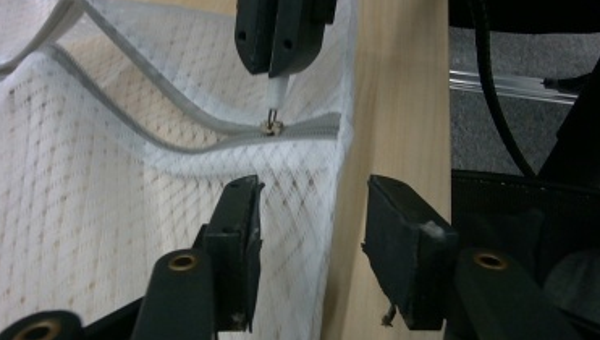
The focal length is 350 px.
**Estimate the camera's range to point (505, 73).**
That's 119.6 centimeters.

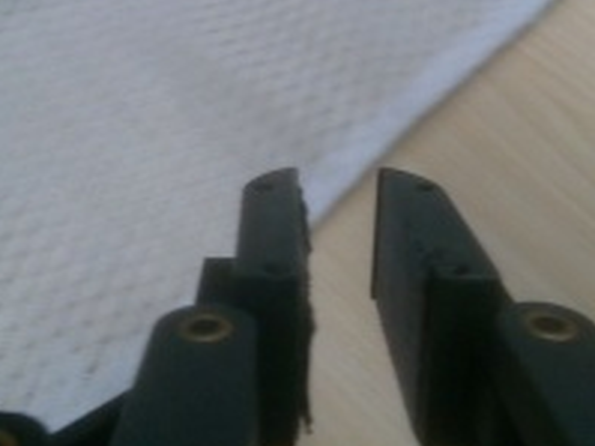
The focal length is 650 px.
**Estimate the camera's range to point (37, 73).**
That's 20.0 centimeters.

